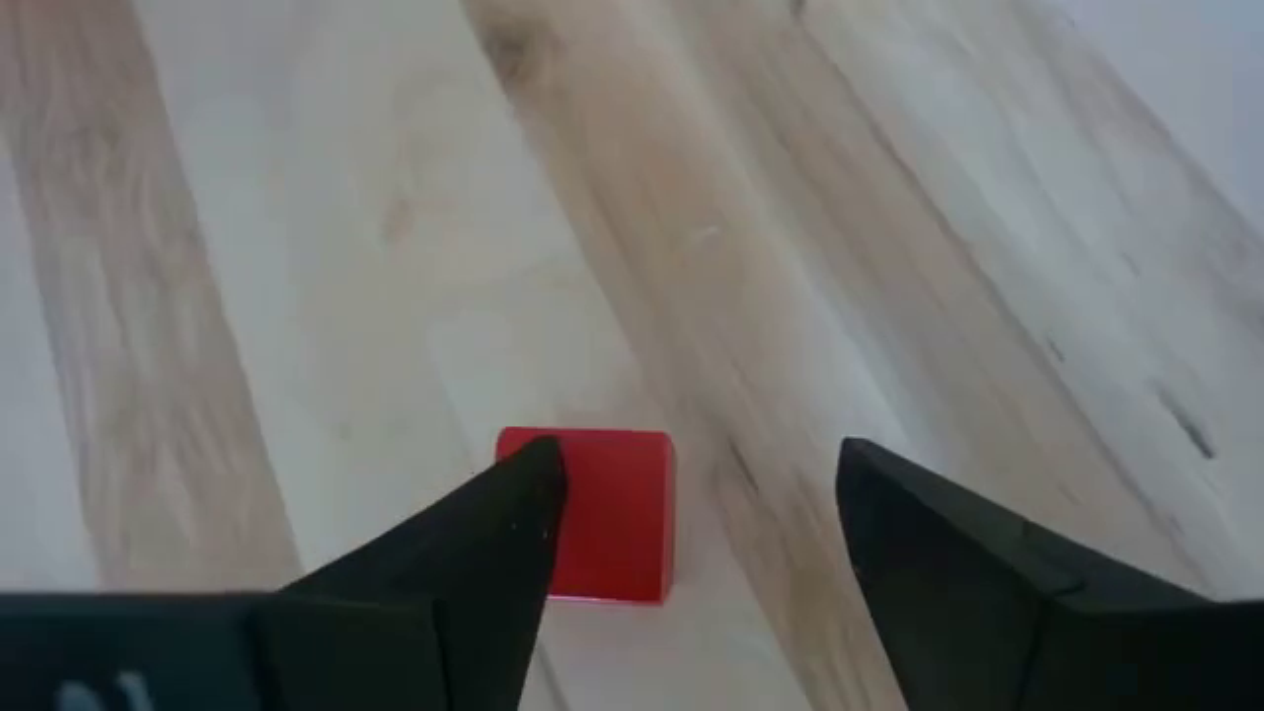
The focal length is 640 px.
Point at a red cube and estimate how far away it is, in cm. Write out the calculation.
Location: (589, 516)
Opposite edges: (585, 429), (585, 601)
Span in pixels = 601 − 429 = 172 px
True span ≈ 2.8 cm
Depth = focal length × true span ÷ span in pixels = 640 × 2.8 ÷ 172 = 10.4 cm
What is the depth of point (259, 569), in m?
0.130
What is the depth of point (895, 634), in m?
0.086
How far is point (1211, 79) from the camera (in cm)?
13.6
